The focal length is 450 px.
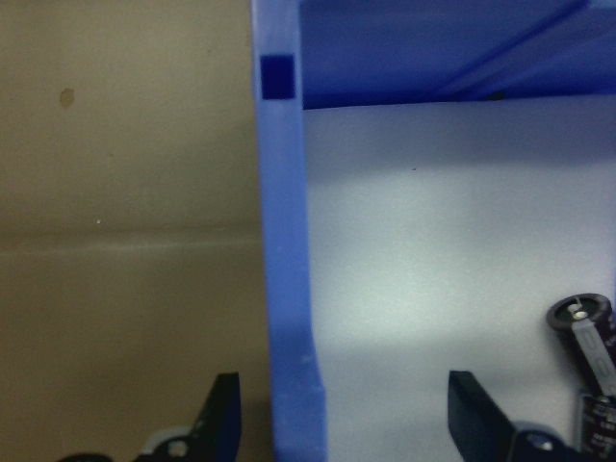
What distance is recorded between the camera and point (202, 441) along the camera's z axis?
0.371 ft

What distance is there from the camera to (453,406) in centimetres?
14.3

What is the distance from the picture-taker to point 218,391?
0.137 m

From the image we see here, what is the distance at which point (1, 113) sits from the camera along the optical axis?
227 mm

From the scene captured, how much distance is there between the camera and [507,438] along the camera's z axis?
11.1 cm

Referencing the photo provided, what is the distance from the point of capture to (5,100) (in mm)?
227
